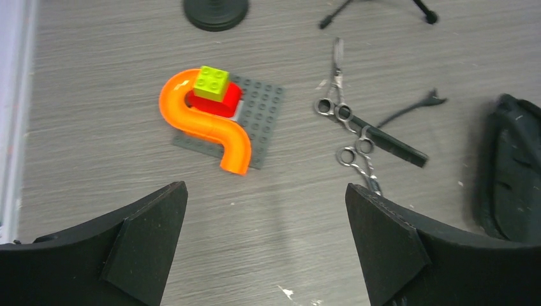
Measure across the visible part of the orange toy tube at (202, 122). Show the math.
Real size ≈ 16.7 cm
Edge pixels: (170, 78), (241, 175)
Size in pixels = √((241 − 170)² + (175 − 78)²) = 120 px
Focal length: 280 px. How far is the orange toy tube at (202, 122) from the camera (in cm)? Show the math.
Depth = focal length × real size / size in pixels = 280 × 16.7 / 120 = 39.0 cm
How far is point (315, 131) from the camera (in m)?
0.40
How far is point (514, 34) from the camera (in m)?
0.46
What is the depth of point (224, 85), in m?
0.32
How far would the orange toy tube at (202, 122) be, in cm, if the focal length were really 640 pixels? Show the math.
Depth = focal length × real size / size in pixels = 640 × 16.7 / 120 = 89.1 cm
